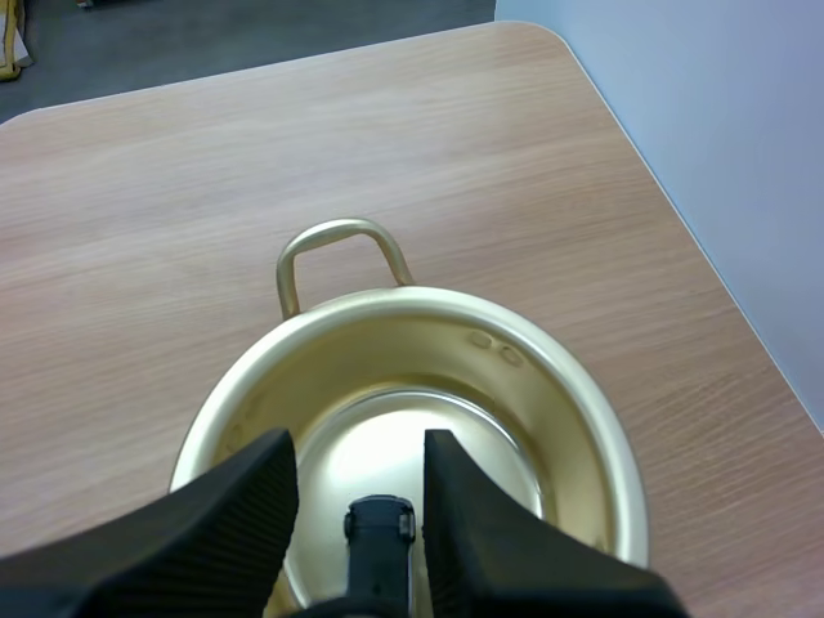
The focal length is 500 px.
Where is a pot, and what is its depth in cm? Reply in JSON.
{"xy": [367, 370], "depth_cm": 23.3}
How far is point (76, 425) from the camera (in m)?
0.259
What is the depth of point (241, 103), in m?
0.372
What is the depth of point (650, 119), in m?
0.312
